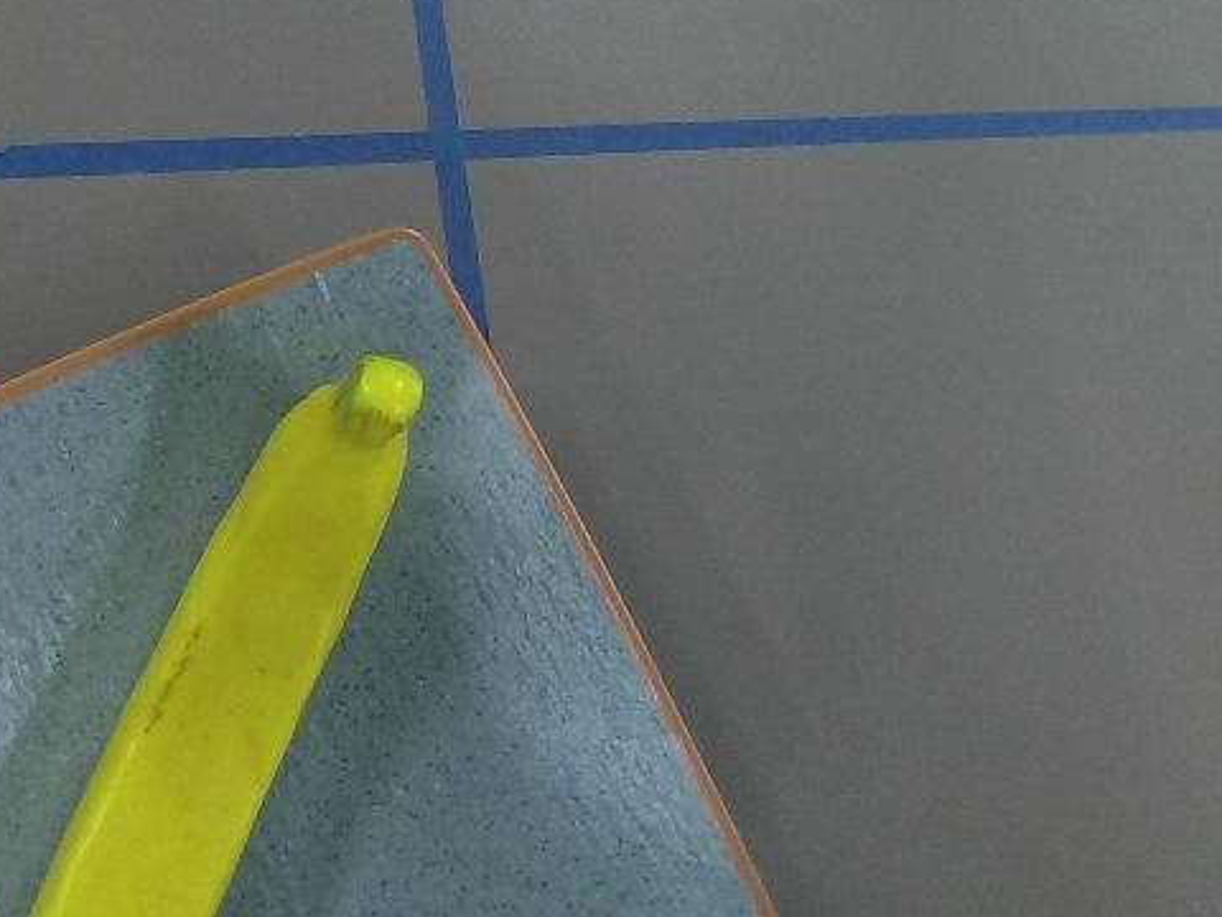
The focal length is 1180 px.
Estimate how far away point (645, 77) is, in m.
0.409
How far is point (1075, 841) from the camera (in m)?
0.399
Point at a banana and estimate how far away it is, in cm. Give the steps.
Pixel: (169, 806)
Endpoints: (170, 619), (315, 683)
Apparent size = √((315 - 170)² + (683 - 619)²) = 158 px
True size ≈ 3.6 cm
Depth = focal length × true size / apparent size = 1180 × 3.6 / 158 = 26.9 cm
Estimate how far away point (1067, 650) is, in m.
0.413
